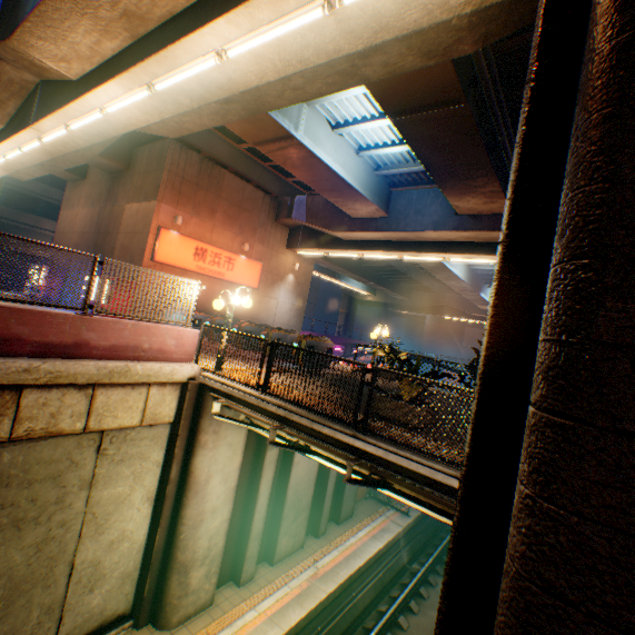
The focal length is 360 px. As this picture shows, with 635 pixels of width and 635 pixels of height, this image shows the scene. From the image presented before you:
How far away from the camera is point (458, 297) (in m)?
46.2

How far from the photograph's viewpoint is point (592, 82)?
1913 millimetres

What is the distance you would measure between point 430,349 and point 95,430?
181 feet

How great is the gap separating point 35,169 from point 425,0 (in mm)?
21411

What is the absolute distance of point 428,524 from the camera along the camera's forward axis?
18332mm

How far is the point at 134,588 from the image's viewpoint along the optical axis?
29.0 ft

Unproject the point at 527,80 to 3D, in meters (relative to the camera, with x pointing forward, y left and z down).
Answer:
(2.76, -1.66, -1.88)

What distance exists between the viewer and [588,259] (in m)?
1.77

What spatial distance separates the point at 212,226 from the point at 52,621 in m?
15.6

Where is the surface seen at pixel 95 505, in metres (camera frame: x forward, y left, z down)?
(7.77, 4.78, 4.02)

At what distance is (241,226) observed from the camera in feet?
65.6

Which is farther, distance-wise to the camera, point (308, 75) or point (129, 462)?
point (129, 462)

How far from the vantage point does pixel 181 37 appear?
616 centimetres

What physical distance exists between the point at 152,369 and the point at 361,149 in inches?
460

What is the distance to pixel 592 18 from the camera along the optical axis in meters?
2.05

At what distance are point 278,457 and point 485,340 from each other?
10434mm

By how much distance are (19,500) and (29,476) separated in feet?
1.43

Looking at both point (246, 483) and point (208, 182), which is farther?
point (208, 182)

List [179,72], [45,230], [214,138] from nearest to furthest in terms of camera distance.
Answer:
[179,72]
[214,138]
[45,230]

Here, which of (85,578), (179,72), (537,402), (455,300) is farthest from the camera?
(455,300)

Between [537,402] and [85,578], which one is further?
[85,578]

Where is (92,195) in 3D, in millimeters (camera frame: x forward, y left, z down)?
(20375, 13124, -7190)

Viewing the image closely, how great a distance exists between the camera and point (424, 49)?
242 inches
